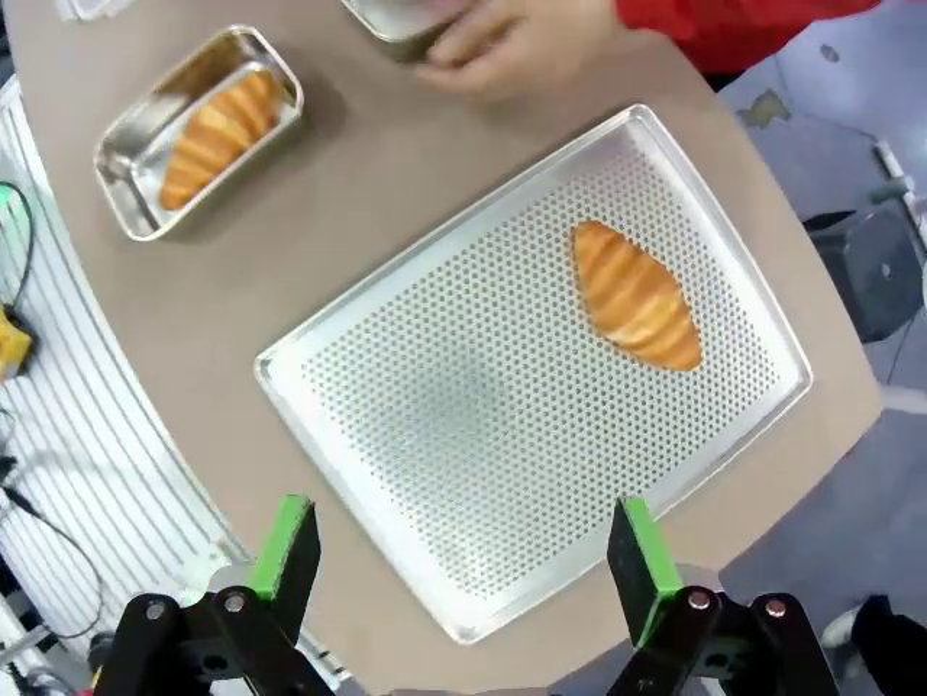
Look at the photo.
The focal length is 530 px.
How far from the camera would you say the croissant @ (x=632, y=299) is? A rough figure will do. 38 cm
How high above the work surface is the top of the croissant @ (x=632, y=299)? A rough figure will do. 5 cm
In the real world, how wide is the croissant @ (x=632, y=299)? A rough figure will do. 7 cm
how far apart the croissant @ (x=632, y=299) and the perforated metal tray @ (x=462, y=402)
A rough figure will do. 16 cm
